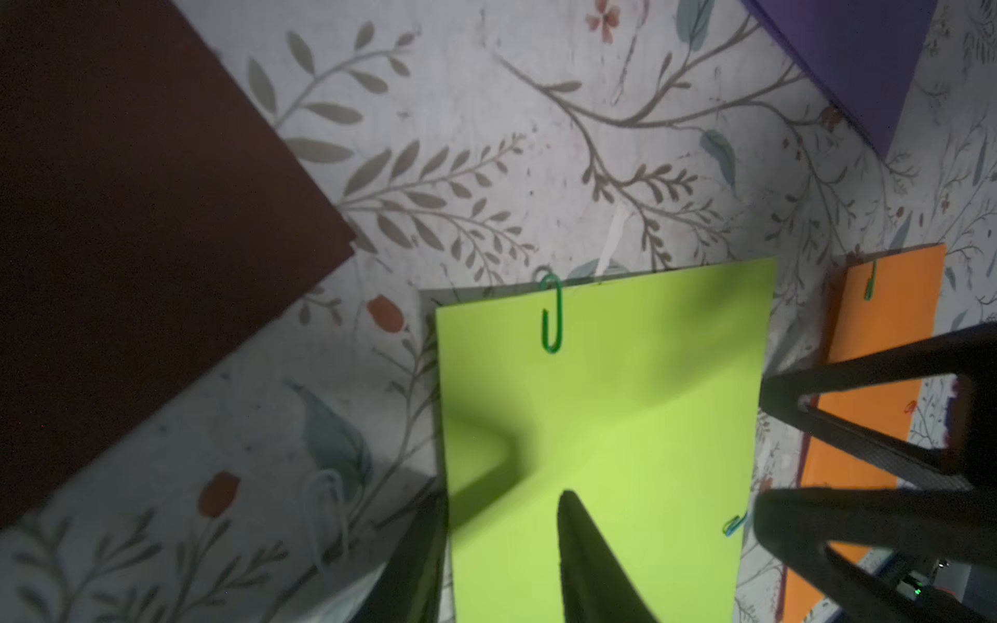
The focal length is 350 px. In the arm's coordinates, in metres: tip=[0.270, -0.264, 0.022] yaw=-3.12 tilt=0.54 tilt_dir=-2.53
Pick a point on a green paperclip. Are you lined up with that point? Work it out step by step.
Green paperclip: at (551, 313)
Spot straight below the gripper: (487, 491)
Error right in the image ≈ 0.020 m
Error up in the image ≈ 0.048 m
Image right, in the arm's axes = (cos(yaw), sin(yaw)) = (cos(-3.12), sin(-3.12)) = (-1.000, -0.022)
Image up, in the arm's axes = (-sin(yaw), cos(yaw)) = (0.022, -1.000)
Move = error right × image right + error up × image up = 0.020 × (-1.000, -0.022) + 0.048 × (0.022, -1.000) = (-0.019, -0.048) m
Goal = tip + move = (0.270, -0.264) + (-0.019, -0.048) = (0.251, -0.312) m
Distance to move = √((-0.019)² + (-0.048)²) = 0.052 m
Lined up (within 0.02 m)? 0.052 ≥ 0.02, so no
